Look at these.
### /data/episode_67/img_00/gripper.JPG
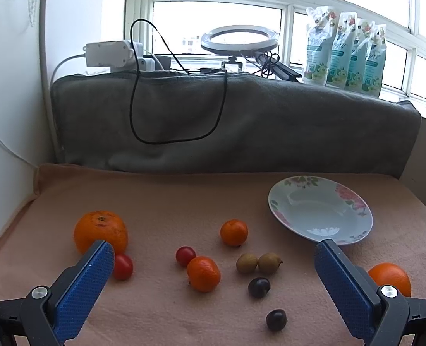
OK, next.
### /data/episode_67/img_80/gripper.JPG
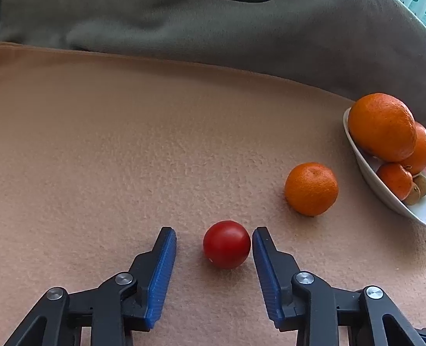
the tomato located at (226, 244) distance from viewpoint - 111 mm
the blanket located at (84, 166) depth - 137 mm
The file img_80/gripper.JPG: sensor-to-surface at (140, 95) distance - 194 mm
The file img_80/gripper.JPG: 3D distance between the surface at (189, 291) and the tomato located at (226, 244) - 31 mm
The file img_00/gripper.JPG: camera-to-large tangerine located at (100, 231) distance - 258 mm
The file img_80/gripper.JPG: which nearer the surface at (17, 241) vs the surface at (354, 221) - the surface at (17, 241)
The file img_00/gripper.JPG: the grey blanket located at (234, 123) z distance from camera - 401 mm
